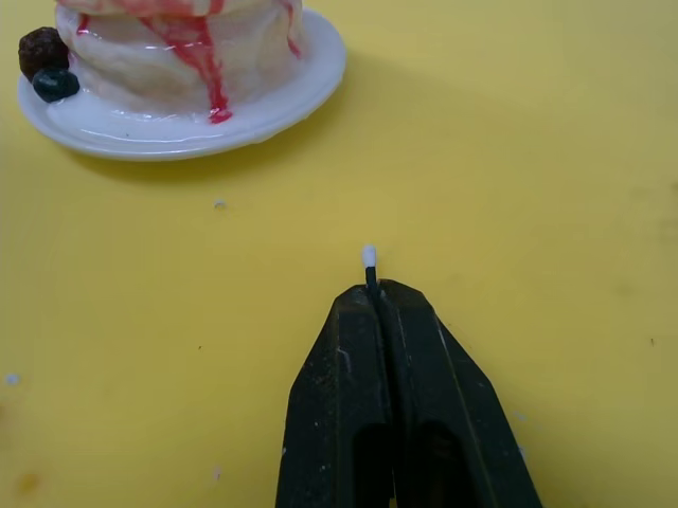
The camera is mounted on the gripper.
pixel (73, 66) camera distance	14.1 cm
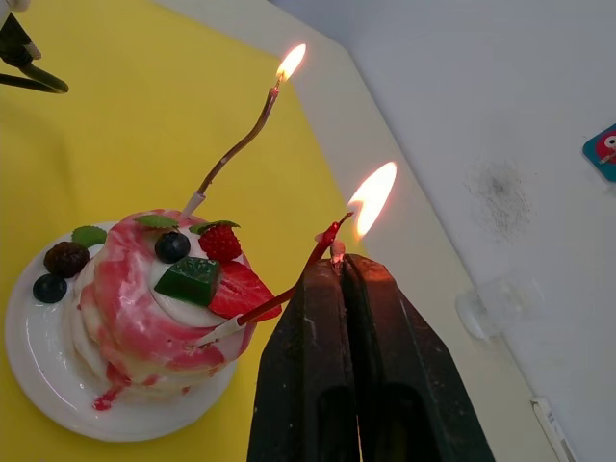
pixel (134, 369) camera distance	15.8 cm
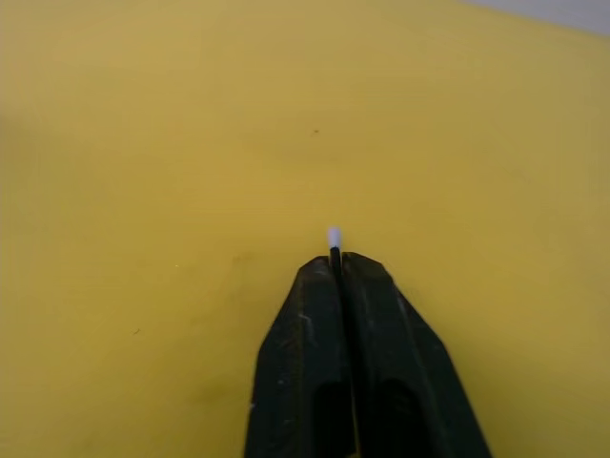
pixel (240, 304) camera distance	10.4 cm
